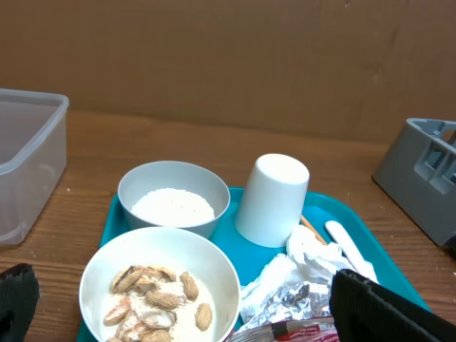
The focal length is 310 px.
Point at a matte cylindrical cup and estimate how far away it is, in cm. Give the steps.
Position in the image: (267, 219)
Endpoints: (260, 244), (286, 155)
Size in pixels = sqrt((286 - 260)**2 + (244 - 155)**2) = 93 px
Physical size ~ 10.0 cm
Distance = focal length * physical size / size in pixels = 310 * 10.0 / 93 = 33.3 cm
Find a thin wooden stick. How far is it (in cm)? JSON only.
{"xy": [303, 219], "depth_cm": 36.1}
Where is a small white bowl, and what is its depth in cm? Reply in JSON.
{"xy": [161, 246], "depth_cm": 28.3}
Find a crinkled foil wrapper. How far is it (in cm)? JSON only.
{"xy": [296, 303], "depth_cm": 24.9}
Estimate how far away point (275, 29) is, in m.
0.522
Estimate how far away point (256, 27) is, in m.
0.521
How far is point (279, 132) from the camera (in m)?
0.619
